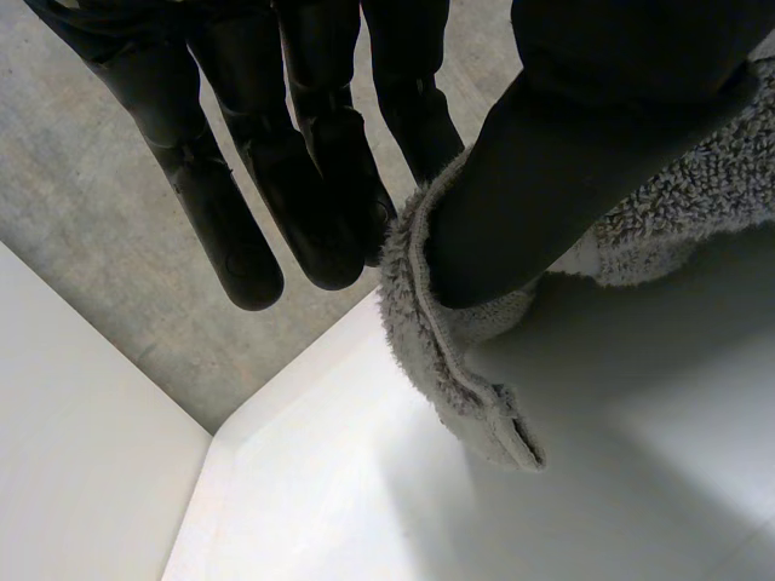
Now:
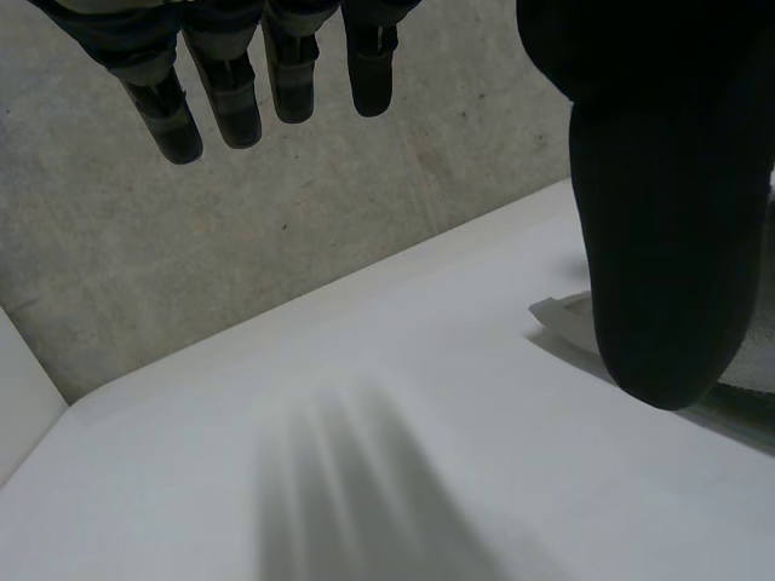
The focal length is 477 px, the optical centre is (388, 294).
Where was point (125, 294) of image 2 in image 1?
[230, 316]
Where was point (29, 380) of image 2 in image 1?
[172, 420]
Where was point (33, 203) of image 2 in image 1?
[124, 254]
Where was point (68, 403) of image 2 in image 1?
[211, 434]
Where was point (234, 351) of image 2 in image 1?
[352, 339]
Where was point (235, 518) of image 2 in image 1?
[436, 497]
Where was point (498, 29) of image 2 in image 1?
out of view
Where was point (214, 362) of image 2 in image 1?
[336, 355]
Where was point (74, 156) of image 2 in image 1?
[145, 196]
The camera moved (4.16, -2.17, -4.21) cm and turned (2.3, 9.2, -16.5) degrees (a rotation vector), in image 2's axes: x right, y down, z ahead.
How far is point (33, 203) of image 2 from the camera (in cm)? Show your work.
Match in image 1: (124, 254)
Lens distortion: small
With the camera's turn undone = (124, 254) rotated by (-2.3, -9.2, 16.5) degrees = (39, 177)
Disparity in y = 177 - 203 = -26 px
Pixels from centre = 177 - 294 = -117 px
Depth = (focal length × move down - pixels from centre × move ahead) / disparity = (477 × (-2.17) - (-117) × (-4.21)) / (-26) = (-1035.09 - 492.57) / (-26) = -1527.66 / (-26) = 58.8 cm
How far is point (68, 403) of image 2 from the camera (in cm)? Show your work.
Match in image 1: (211, 434)
Lens distortion: small
With the camera's turn undone = (211, 434) rotated by (-2.3, -9.2, 16.5) degrees = (76, 394)
Disparity in y = 394 - 403 = -9 px, too small to triangulate
Depth ≈ 63.3 cm
